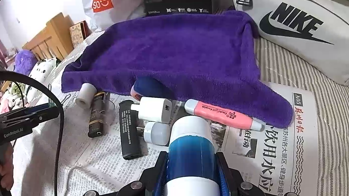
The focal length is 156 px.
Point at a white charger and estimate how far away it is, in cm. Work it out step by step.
Position in the image: (154, 108)
Endpoints: (149, 121), (153, 98)
Size in the image = sqrt((153 - 149)^2 + (121 - 98)^2) = 23 px
True size: about 2.5 cm
Distance = focal length * true size / size in the image = 156 * 2.5 / 23 = 17.0 cm
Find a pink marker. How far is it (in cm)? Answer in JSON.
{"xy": [219, 115], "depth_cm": 16.4}
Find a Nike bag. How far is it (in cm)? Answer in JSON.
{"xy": [307, 20], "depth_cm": 16.5}
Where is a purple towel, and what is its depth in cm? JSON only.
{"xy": [173, 51], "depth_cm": 25.3}
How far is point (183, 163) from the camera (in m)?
0.089
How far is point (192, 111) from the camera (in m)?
0.173
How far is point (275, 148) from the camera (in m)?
0.143
